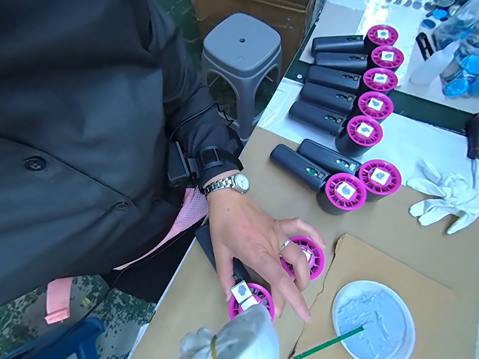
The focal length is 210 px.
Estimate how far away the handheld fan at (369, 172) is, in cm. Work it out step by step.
Edges: (305, 139), (386, 196)
Actual size ~ 16.6 cm
Apparent size = sqrt((386 - 305)**2 + (196 - 139)**2) = 99 px
Distance from the camera = focal length * actual size / apparent size = 210 * 16.6 / 99 = 35.2 cm
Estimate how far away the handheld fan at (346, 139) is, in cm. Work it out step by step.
Edges: (288, 114), (383, 136)
Actual size ~ 17.6 cm
Apparent size = sqrt((383 - 288)**2 + (136 - 114)**2) = 98 px
Distance from the camera = focal length * actual size / apparent size = 210 * 17.6 / 98 = 37.7 cm
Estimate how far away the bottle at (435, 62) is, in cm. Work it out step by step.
Edges: (413, 83), (460, 41)
Actual size ~ 12.5 cm
Apparent size = sqrt((460 - 413)**2 + (83 - 41)**2) = 63 px
Distance from the camera = focal length * actual size / apparent size = 210 * 12.5 / 63 = 41.7 cm
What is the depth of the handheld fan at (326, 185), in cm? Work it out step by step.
Edges: (269, 158), (365, 201)
Actual size ~ 17.3 cm
Apparent size = sqrt((365 - 269)**2 + (201 - 158)**2) = 105 px
Distance from the camera = focal length * actual size / apparent size = 210 * 17.3 / 105 = 34.6 cm
